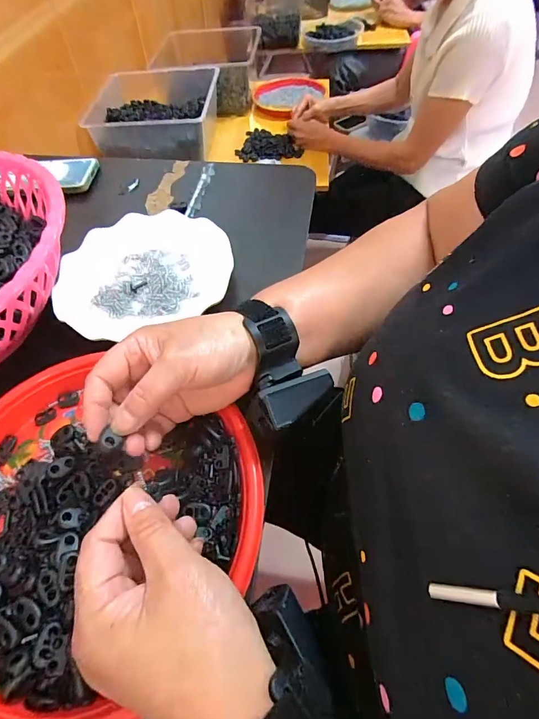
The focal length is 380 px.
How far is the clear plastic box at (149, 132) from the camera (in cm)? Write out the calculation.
Edges: (82, 119), (216, 118)
True span ≈ 34.7 cm
Span in the image = √((216 − 82)² + (119 − 118)²) = 134 px
Distance from the camera = focal length × true span / span in the image = 380 × 34.7 / 134 = 98.4 cm
